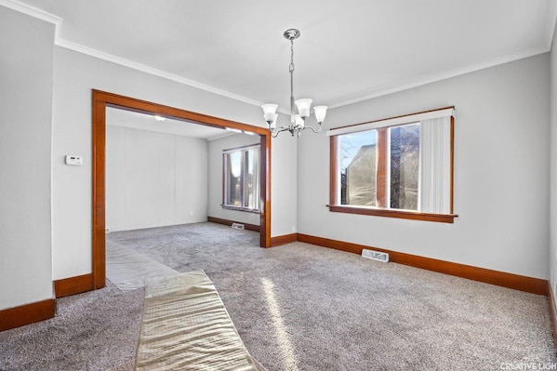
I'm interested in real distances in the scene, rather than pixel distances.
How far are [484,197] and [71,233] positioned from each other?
4665 millimetres

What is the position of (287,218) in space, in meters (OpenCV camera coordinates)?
(0.17, 0.66, 5.14)

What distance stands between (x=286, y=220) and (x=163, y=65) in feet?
10.8

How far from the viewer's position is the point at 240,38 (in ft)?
8.47

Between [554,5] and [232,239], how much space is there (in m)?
5.26

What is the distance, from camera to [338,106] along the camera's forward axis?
4.67 meters

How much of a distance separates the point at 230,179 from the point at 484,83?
5860mm

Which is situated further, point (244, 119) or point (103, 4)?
point (244, 119)

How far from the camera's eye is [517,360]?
1.76m

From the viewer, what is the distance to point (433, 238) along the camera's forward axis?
11.7 ft

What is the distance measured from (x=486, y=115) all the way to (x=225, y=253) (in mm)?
4068

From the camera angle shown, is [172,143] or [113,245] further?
[172,143]

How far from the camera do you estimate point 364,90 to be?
4052 millimetres

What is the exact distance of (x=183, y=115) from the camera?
11.9 ft

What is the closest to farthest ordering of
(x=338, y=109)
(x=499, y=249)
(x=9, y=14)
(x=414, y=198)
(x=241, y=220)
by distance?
(x=9, y=14)
(x=499, y=249)
(x=414, y=198)
(x=338, y=109)
(x=241, y=220)

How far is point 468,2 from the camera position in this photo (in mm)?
2114

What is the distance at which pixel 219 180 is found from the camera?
7642 mm

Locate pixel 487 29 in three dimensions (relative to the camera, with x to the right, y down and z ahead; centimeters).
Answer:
(193, -145, 247)

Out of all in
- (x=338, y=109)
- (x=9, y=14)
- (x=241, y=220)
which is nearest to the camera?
(x=9, y=14)

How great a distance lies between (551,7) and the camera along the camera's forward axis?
2168mm

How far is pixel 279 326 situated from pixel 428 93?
3483 mm

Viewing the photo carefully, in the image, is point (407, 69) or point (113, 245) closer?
point (407, 69)

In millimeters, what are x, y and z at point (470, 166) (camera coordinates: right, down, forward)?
(2338, -226, 3245)
